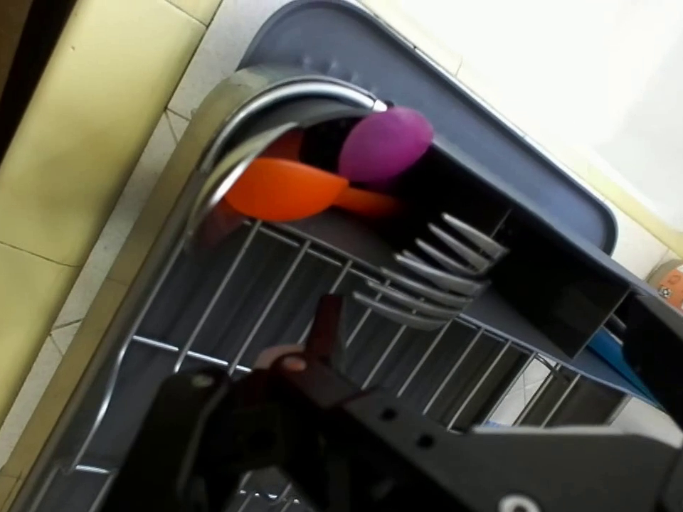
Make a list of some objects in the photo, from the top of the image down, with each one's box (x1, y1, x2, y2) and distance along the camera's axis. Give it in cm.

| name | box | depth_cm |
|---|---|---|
| gray plastic tray | [239, 0, 617, 254] | 26.4 |
| purple plastic spoon | [338, 107, 433, 183] | 15.9 |
| orange plastic spoon | [223, 157, 402, 222] | 14.8 |
| silver metal fork | [353, 213, 508, 330] | 19.4 |
| metal dish rack | [28, 221, 589, 512] | 30.8 |

